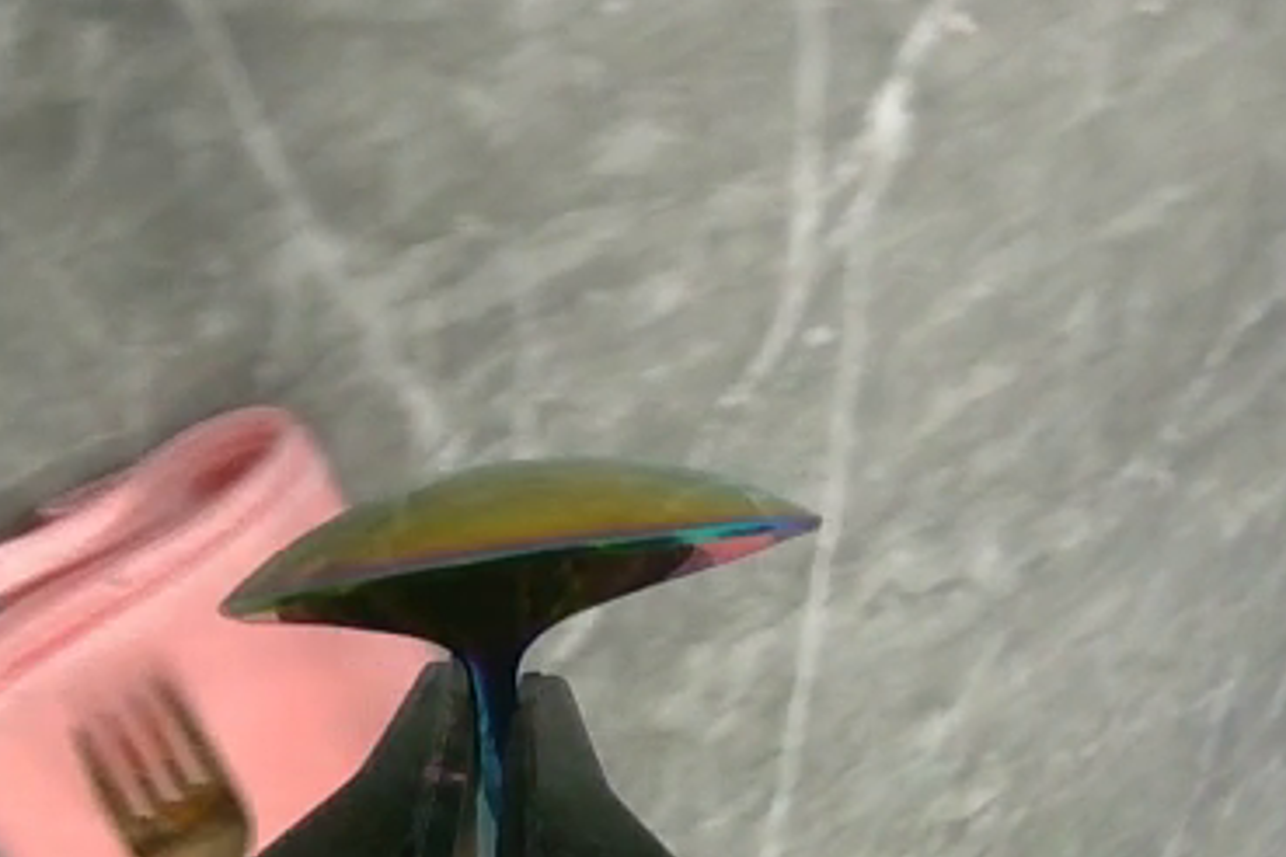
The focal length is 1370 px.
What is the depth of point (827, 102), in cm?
32.0
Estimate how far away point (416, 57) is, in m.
0.260
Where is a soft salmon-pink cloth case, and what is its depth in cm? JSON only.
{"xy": [102, 600], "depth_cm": 23.8}
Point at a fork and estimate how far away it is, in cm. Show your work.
Position in the image: (158, 782)
Edges: (111, 826), (219, 761)
Apparent size = sqrt((219 - 111)**2 + (826 - 761)**2) = 126 px
Physical size ~ 2.3 cm
Distance from the camera = focal length * physical size / apparent size = 1370 * 2.3 / 126 = 25.0 cm
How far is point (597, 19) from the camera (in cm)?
28.0
